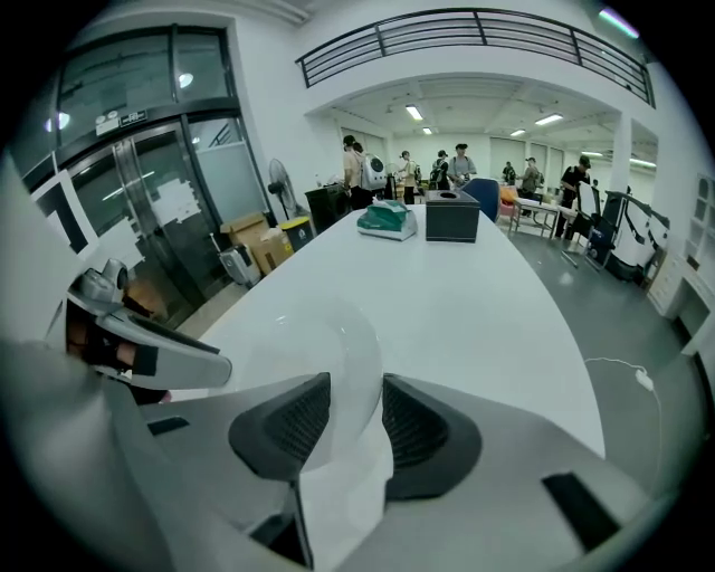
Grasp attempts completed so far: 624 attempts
Question: Along the viewing direction, how far away is the surface at (492, 382) (cm)? Roughly is fine. Just the number.
Answer: 13

Question: What is the true 3D distance from the plate located at (325, 346) to the surface at (440, 334) (cm)? Roughly is fine. Just the number.
Answer: 15

Question: From this vantage point, how far off is the plate located at (325, 346) (cm)? Roughly is fine. Just the number.
Answer: 21

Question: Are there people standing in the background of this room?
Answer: Yes, several people are standing toward the back of the room.

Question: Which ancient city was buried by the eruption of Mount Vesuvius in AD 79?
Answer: Pompeii was buried by the eruption of Mount Vesuvius in AD 79.

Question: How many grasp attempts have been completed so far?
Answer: So far, 624 attempts have been completed.

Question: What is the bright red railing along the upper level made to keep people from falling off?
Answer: The railing is black, not red.

Question: When you look at this photo, can you tell me which of the two, the surface at (275, 234) or the surface at (484, 333), is positioned farther away from the camera that took it?
Answer: surface at (275, 234)

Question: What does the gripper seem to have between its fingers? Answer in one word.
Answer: Plate

